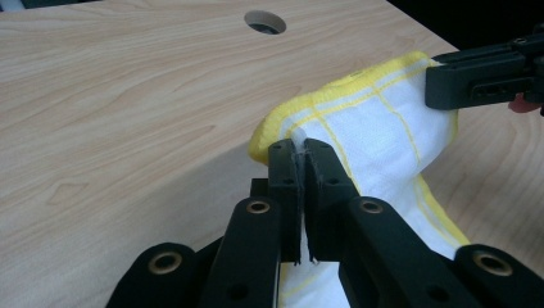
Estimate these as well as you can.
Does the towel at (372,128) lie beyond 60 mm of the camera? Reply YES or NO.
YES
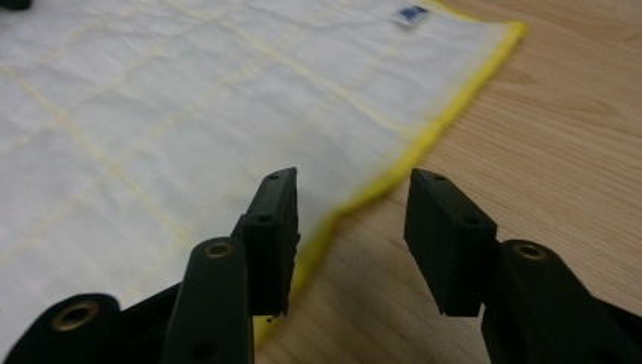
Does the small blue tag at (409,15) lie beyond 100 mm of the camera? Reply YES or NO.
YES
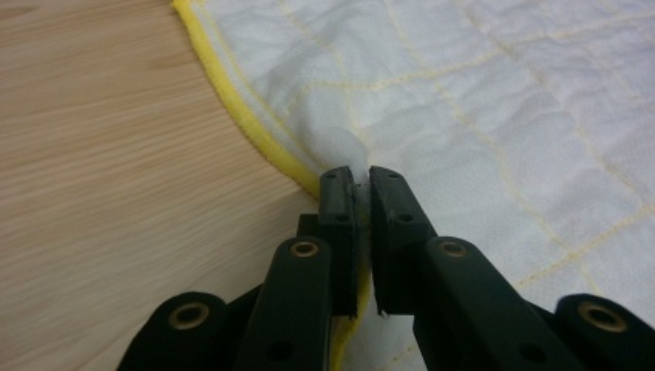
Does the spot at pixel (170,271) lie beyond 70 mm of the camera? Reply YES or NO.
YES
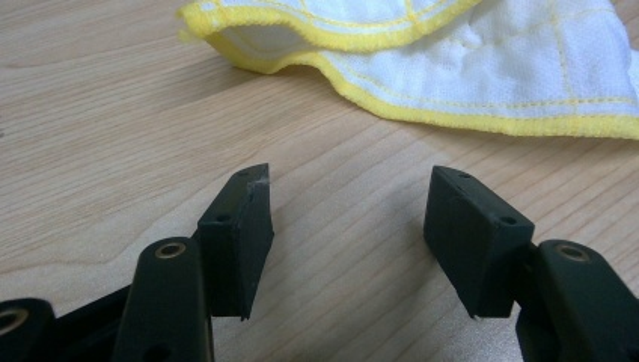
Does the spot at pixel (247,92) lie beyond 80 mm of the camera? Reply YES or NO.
YES
